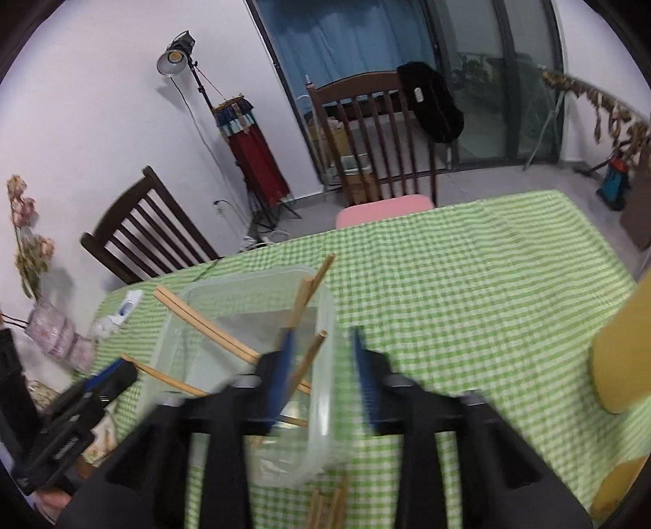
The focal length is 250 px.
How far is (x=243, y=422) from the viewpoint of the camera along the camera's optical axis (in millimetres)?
68

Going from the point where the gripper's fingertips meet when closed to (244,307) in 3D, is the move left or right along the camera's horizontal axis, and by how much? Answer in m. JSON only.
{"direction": "left", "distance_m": 0.073}

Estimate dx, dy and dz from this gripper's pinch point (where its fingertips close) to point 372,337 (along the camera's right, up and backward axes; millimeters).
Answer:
(61, -51, -180)

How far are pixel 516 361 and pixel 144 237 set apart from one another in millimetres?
1034

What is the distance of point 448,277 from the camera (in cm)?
32.8

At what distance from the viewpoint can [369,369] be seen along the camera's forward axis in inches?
3.76

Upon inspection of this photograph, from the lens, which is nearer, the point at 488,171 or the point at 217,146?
the point at 217,146

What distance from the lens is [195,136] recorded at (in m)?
1.277

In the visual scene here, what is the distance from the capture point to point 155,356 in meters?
0.168

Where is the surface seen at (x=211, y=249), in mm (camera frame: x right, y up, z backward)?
(-483, 85, -1007)

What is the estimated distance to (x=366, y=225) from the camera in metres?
0.454

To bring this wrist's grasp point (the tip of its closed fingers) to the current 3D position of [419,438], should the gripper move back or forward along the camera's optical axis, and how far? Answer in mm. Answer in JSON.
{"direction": "back", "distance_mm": 73}

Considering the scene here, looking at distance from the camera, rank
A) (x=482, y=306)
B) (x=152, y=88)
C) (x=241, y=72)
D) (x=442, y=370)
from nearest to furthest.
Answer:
1. (x=442, y=370)
2. (x=482, y=306)
3. (x=152, y=88)
4. (x=241, y=72)

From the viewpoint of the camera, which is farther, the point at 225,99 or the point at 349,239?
the point at 225,99

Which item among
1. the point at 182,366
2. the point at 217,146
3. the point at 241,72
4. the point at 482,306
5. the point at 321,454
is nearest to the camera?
the point at 321,454

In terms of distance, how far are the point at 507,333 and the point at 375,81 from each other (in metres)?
0.802

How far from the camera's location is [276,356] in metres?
0.103

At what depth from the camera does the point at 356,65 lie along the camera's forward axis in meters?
2.021

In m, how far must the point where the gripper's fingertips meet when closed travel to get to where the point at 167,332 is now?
0.151

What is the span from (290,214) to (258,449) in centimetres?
181.2

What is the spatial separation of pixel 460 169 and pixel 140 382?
7.510 ft

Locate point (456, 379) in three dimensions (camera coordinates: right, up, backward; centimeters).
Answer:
(15.2, -12.5, -23.8)

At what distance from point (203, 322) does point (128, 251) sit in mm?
680

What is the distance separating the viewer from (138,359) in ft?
1.317

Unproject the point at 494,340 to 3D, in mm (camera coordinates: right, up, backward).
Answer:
(210, -88, -247)

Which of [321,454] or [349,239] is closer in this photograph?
[321,454]

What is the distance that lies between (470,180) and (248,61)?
70.25 inches
